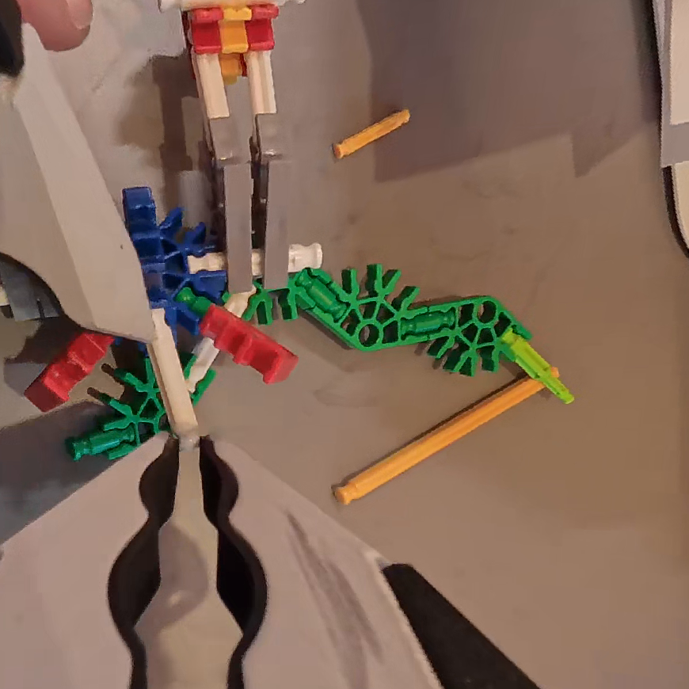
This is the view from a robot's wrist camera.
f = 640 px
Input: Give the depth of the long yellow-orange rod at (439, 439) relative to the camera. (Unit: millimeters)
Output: Approx. 210 mm.
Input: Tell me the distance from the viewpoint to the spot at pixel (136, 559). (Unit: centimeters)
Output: Approx. 8.9 cm.
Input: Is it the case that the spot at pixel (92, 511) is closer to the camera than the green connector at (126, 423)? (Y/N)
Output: Y.
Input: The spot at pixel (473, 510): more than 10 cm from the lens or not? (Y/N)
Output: Y.
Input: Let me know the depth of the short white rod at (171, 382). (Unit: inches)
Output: Approx. 5.6 in.
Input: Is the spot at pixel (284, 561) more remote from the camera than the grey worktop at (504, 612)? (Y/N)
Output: N.
